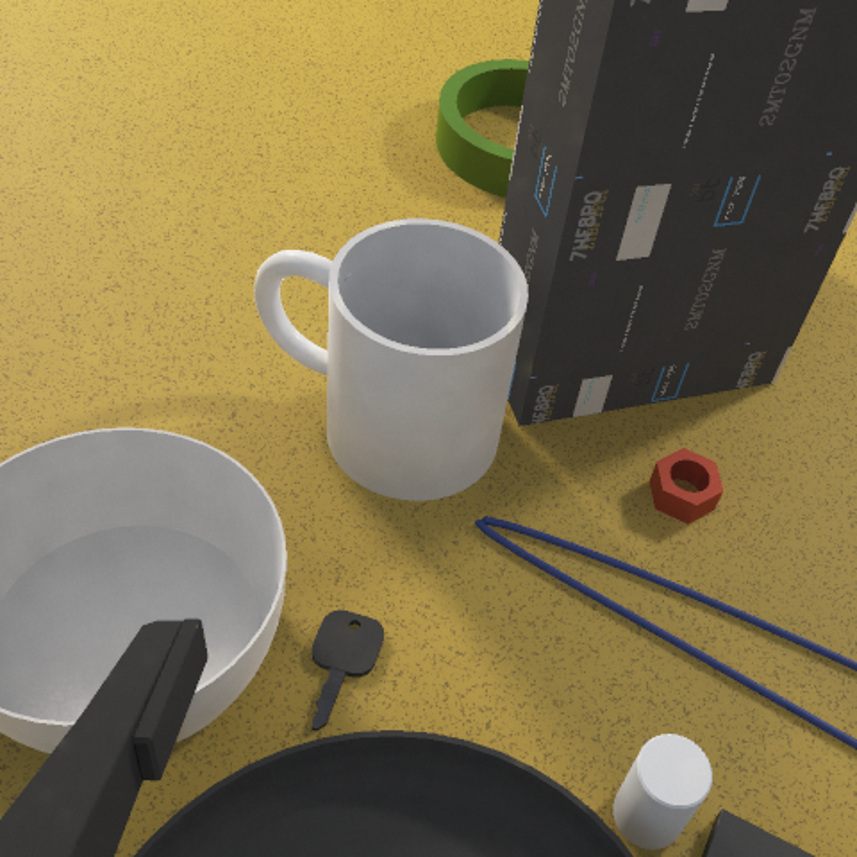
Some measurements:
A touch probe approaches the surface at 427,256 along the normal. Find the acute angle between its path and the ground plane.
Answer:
0°.
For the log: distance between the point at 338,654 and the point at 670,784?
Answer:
0.124 metres.
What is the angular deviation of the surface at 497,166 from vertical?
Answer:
1°.
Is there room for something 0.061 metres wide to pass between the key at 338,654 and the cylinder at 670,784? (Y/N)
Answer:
Y.
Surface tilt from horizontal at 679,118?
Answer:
90°.
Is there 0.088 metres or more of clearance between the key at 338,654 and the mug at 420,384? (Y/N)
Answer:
N.
